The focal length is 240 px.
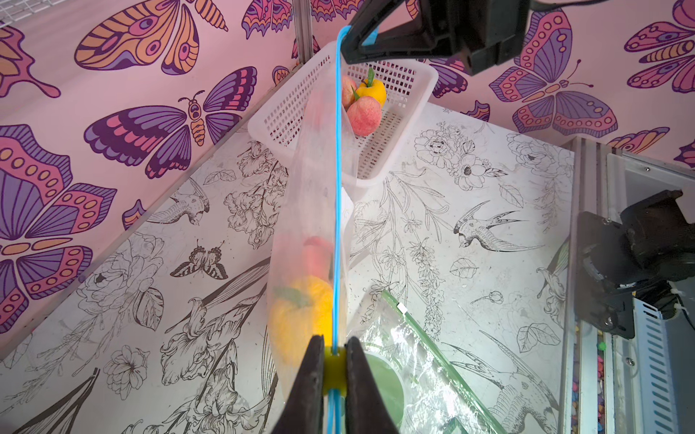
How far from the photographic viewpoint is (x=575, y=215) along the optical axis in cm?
46.4

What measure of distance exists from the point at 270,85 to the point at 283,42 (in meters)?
0.110

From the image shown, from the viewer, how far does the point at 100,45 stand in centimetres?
34.0

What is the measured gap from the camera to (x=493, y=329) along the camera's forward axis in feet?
1.209

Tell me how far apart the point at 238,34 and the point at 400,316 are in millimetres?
617

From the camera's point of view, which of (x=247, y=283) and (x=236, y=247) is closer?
(x=247, y=283)

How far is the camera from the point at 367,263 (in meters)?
0.420

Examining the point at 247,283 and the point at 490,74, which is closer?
the point at 247,283

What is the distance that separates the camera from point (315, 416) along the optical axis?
6.1 centimetres

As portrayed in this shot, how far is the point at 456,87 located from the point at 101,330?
0.843m

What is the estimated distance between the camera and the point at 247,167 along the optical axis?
1.711 ft

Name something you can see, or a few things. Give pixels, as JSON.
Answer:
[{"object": "zip-top bag", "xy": [301, 195]}, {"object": "peach", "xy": [317, 255]}]

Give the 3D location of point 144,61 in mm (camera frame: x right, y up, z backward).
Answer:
(-311, 230, -394)

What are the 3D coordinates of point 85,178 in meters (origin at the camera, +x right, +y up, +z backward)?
(-0.395, 0.050, -0.383)

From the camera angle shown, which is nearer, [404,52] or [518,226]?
[404,52]

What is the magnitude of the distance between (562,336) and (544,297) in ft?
0.177

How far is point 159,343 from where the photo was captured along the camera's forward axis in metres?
0.357

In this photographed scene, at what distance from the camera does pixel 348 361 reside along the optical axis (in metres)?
0.080
